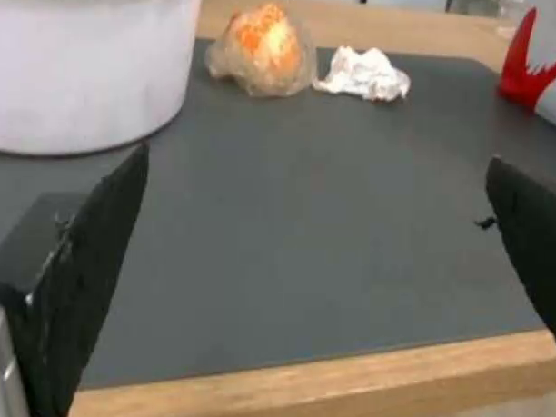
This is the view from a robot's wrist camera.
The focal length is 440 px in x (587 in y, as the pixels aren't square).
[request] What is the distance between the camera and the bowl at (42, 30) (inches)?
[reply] about 9.7 inches
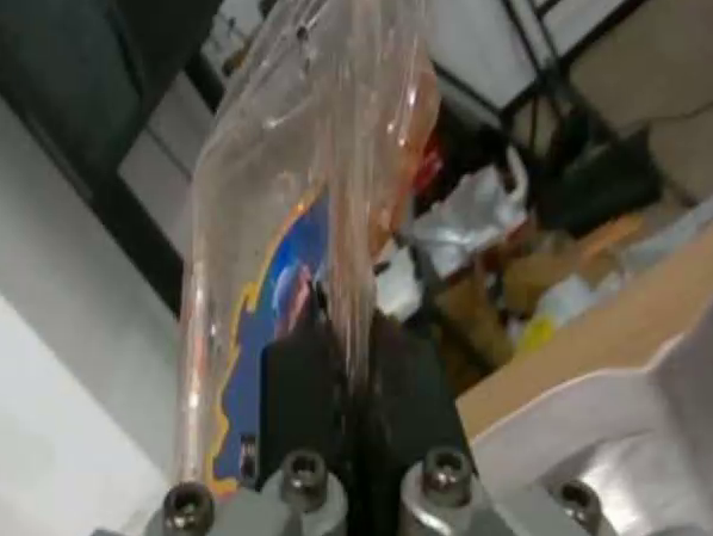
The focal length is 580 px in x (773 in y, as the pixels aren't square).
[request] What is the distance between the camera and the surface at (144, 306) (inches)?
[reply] about 34.0 inches
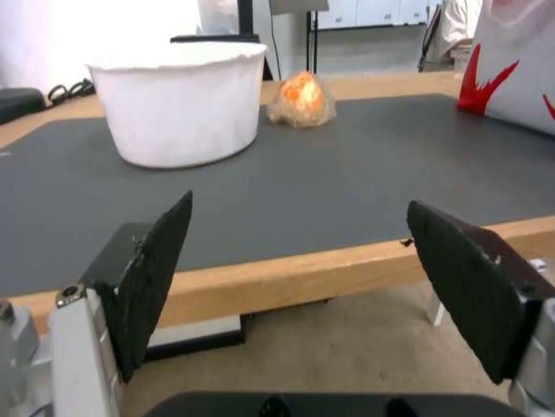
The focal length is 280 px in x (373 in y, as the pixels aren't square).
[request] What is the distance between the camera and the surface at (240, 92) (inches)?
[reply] about 12.7 inches
